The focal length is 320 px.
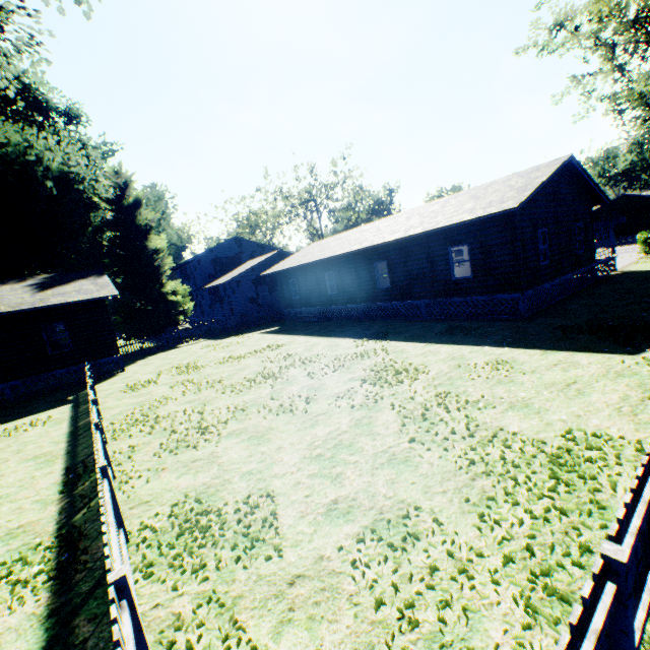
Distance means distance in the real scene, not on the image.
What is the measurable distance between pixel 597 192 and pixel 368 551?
2273 cm

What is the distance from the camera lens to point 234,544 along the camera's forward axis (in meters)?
4.29

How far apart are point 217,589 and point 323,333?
1594cm

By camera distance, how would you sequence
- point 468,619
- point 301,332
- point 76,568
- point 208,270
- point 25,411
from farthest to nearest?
point 208,270 → point 301,332 → point 25,411 → point 76,568 → point 468,619

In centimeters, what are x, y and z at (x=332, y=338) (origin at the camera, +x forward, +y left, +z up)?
(1736, -41, -73)

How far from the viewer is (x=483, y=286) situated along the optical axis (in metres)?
14.8

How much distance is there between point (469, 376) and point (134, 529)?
7.92 m

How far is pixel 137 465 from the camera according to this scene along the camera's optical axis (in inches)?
282

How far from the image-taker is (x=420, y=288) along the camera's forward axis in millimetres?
17500

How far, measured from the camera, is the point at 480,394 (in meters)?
7.38

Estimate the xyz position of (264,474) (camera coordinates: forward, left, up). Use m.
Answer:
(5.89, 1.09, -2.71)

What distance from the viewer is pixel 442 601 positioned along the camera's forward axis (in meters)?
3.16

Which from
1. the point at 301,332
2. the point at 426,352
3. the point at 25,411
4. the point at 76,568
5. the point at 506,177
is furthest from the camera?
the point at 301,332

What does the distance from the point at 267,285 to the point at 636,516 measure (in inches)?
1241

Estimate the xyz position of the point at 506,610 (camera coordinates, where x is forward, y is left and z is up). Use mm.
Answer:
(2979, -1661, -2620)

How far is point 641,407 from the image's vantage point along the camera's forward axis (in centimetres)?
575

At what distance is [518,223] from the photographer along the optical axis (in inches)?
523

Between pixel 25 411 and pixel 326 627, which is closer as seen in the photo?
pixel 326 627

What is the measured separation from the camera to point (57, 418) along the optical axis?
39.5ft

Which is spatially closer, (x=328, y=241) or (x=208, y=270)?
(x=328, y=241)

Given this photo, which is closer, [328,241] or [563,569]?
[563,569]

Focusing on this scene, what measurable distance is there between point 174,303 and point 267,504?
26614 mm

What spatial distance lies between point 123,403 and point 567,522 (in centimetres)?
1362
